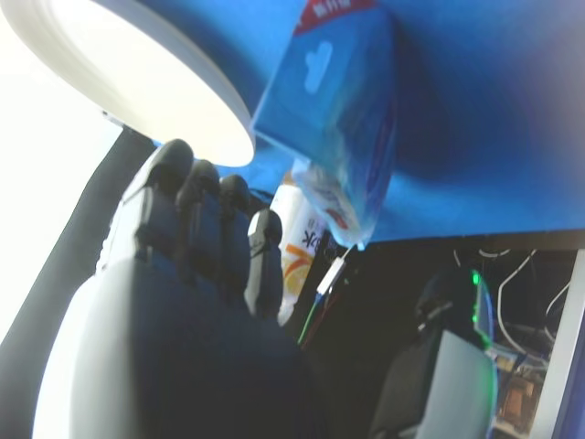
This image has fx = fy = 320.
how far away is the surface at (252, 97) from the surface at (67, 75)
A) 17.9 cm
B) 10.9 cm
Answer: A
How far does the surface at (406, 69) lie from the point of view of this shot?
A) 13.8 cm
B) 7.8 cm
C) 4.4 cm
D) 2.5 cm
Answer: A
Which object lies further away from the lens, the surface at (152, 123) or the surface at (67, 75)?
A) the surface at (152, 123)
B) the surface at (67, 75)
Answer: A
What's the depth to the surface at (252, 97)?
A) 5.8 cm
B) 20.5 cm
C) 10.9 cm
D) 3.1 cm
Answer: B
Report the depth value at the surface at (177, 125).
A) 17.8 cm
B) 29.5 cm
Answer: B
